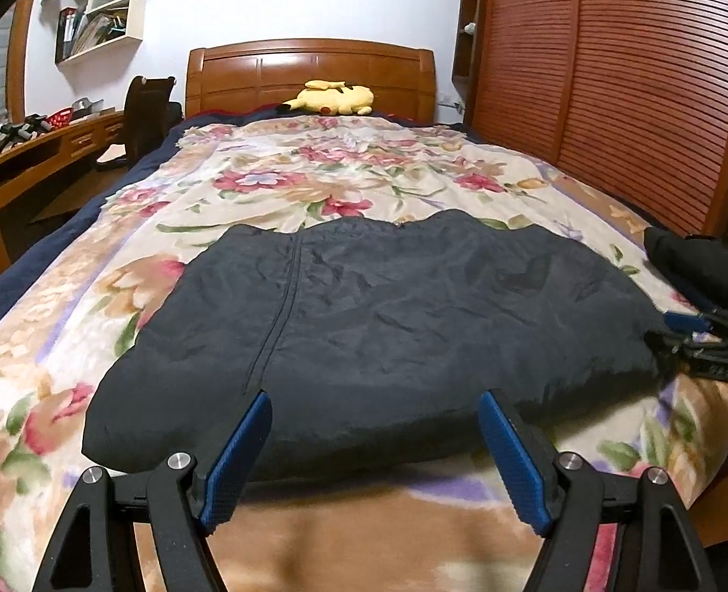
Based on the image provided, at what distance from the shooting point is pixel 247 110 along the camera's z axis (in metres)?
1.42

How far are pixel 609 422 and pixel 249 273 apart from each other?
0.30 metres

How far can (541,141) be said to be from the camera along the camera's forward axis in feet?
3.50

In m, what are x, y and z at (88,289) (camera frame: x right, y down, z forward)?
(-0.326, -0.012, 0.296)

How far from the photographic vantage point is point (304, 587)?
0.10m

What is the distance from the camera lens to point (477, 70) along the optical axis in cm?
132.2

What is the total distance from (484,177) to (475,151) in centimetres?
30.1

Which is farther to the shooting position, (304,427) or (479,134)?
(479,134)

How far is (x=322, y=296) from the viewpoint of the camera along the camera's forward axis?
23.5 cm

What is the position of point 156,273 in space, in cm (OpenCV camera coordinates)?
(-23.7, -2.9, 32.8)

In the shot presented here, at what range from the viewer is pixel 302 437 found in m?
0.14

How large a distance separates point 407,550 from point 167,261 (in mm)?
378

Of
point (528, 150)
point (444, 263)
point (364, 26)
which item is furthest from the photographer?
point (364, 26)

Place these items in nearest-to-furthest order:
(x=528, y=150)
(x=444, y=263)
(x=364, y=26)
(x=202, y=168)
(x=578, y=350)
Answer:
(x=578, y=350) < (x=444, y=263) < (x=202, y=168) < (x=528, y=150) < (x=364, y=26)

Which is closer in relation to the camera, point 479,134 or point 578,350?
point 578,350

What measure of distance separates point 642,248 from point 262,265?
678 mm

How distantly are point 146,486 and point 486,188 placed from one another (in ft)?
2.49

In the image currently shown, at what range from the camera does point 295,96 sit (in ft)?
4.76

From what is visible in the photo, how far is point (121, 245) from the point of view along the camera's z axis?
38.6 centimetres

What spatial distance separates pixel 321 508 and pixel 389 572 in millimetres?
47

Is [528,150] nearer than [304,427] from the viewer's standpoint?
No

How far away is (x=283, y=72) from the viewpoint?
138.8cm

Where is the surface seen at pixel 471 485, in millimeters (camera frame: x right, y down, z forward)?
(57, 101, 152)
